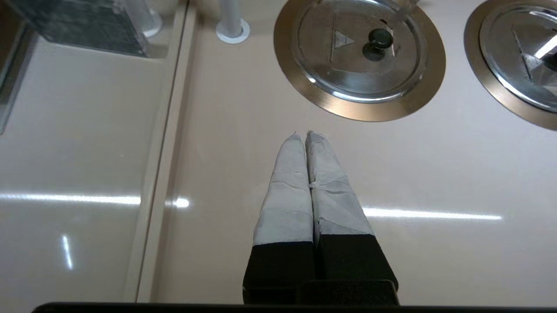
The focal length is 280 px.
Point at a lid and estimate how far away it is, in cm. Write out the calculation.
Location: (360, 50)
Edges: (293, 51), (427, 51)
Size in pixels = 427 - 293 = 134 px
Actual size: about 23.6 cm
Distance from the camera = focal length * actual size / size in pixels = 280 * 23.6 / 134 = 49.3 cm
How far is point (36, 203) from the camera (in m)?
0.359
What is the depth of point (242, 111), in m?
0.434
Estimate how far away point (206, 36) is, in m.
0.479
